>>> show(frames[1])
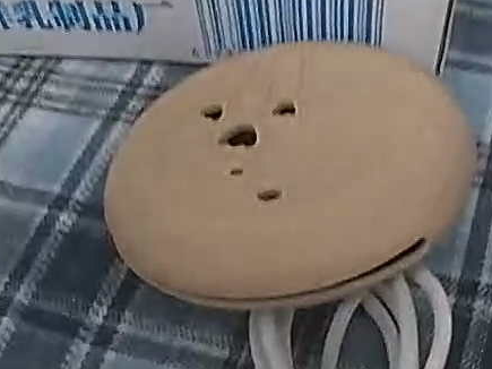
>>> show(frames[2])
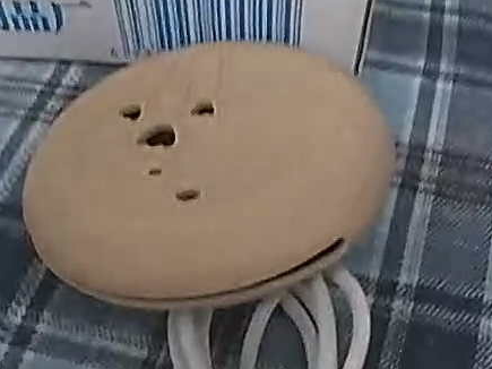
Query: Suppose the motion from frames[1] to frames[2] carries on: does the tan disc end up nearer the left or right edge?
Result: Left.
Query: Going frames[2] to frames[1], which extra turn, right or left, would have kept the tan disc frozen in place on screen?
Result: Right.
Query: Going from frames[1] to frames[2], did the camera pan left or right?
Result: Right.
